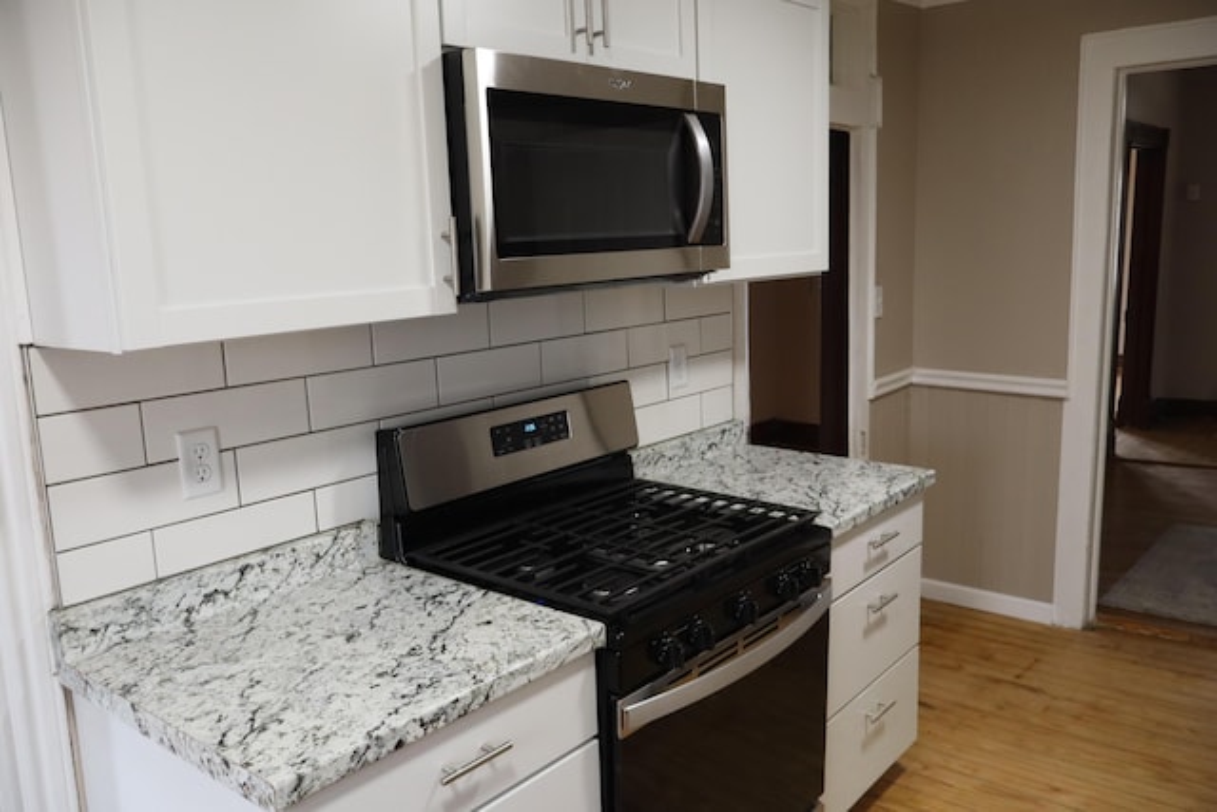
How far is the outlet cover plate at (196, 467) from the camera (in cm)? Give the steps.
Endpoints: (195, 429), (205, 495)
True size ≈ 11.2 cm
Size in pixels = √((205 − 195)² + (495 − 429)²) = 67 px
Focal length ≈ 990 px
Depth = focal length × true size / size in pixels = 990 × 11.2 / 67 = 165.5 cm
